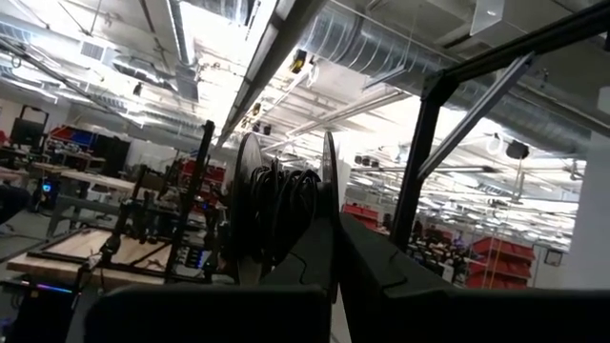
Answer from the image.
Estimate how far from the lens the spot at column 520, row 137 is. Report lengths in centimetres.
325.8
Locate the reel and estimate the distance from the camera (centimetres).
column 329, row 204, 10.7 cm
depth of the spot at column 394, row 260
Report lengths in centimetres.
6.9
